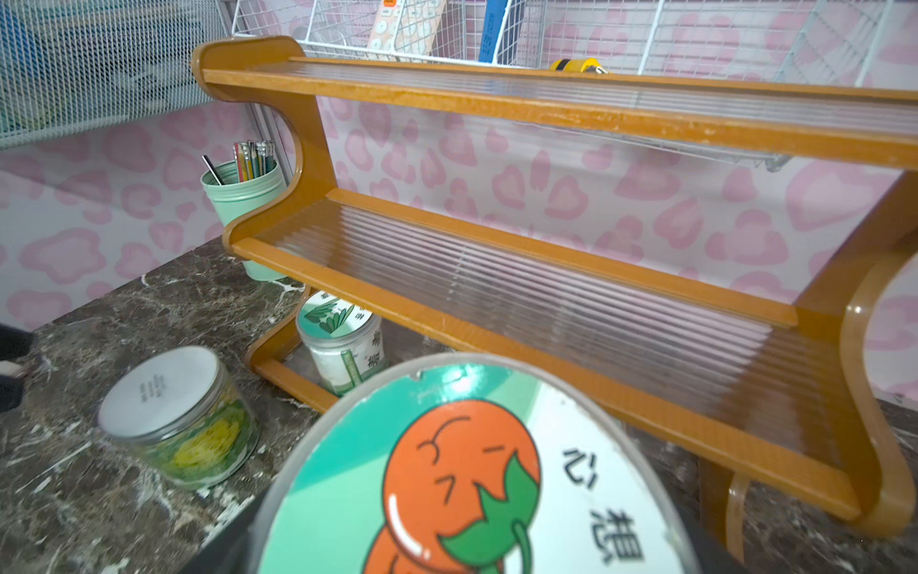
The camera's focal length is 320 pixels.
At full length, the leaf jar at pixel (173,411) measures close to 12.6 cm.
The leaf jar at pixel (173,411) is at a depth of 26.1 cm.
